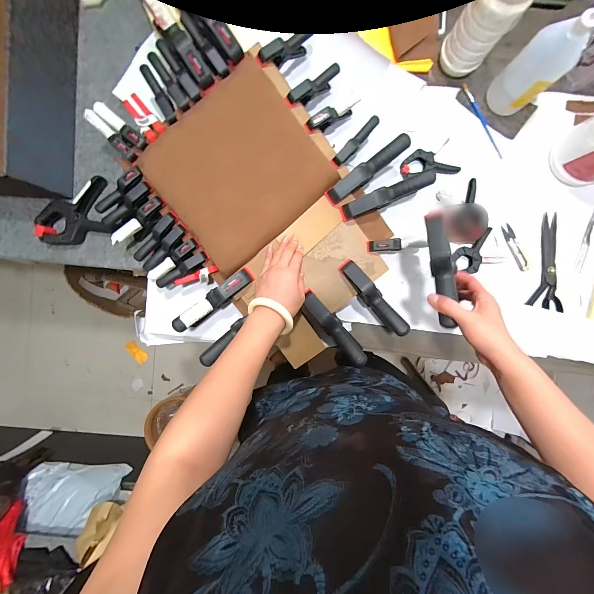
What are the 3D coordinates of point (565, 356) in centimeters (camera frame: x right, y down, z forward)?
(57.1, 12.6, 61.5)

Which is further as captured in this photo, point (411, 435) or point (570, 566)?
point (411, 435)

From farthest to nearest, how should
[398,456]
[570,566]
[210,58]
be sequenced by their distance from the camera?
[210,58] → [398,456] → [570,566]

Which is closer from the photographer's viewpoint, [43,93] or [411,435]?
[411,435]

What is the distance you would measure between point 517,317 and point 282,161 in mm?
580

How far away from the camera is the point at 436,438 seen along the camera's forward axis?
0.719ft

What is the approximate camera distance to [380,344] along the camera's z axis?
2.016 feet

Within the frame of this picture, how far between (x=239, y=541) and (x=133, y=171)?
1.915 feet

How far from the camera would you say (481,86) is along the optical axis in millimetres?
604

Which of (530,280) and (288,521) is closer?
(288,521)

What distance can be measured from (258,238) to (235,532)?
44.5 centimetres

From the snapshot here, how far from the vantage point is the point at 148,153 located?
0.504 meters

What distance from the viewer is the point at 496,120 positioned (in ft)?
1.947

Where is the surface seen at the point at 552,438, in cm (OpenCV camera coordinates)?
(29.4, 16.3, 33.3)

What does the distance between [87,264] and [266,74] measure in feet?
1.686

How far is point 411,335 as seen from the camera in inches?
24.51

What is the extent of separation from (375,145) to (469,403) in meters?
1.329

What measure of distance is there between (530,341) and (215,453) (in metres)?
0.656

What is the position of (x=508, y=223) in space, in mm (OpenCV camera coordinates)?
(442, -152, 603)

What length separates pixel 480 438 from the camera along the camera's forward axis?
219mm

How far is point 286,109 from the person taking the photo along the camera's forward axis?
514 millimetres

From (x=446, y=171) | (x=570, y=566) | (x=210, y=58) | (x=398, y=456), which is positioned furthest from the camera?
(x=446, y=171)

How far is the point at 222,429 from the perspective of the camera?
33.9cm
